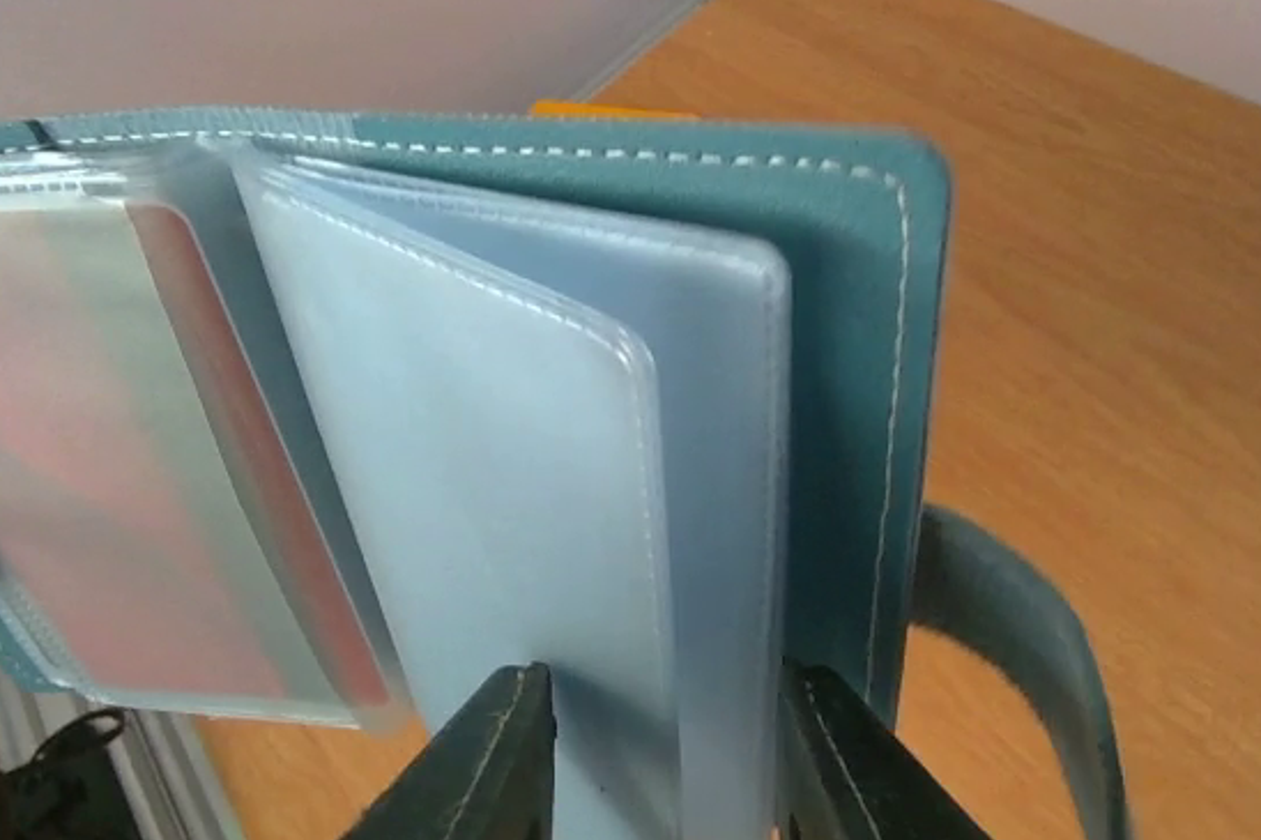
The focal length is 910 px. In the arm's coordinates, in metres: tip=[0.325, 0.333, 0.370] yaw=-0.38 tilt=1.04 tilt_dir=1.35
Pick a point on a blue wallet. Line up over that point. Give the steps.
Blue wallet: pixel (350, 415)
Where the gripper would land: (664, 712)
Offset right in the picture ~ -0.031 m
Offset up in the picture ~ 0.030 m
Picture right, in the arm's axes = (cos(yaw), sin(yaw)) = (cos(-0.38), sin(-0.38)) = (0.929, -0.371)
Picture up, in the arm's axes = (-sin(yaw), cos(yaw)) = (0.371, 0.929)
Move = offset right * picture right + offset up * picture up = -0.031 * (0.929, -0.371) + 0.030 * (0.371, 0.929) = (-0.018, 0.039) m
Goal = tip + move = (0.325, 0.333) + (-0.018, 0.039) = (0.307, 0.372) m
Distance to move = sqrt((-0.018)**2 + 0.039**2) = 0.043 m
Lined up to begin with (within 0.02 m)? 0.043 >= 0.02, so no
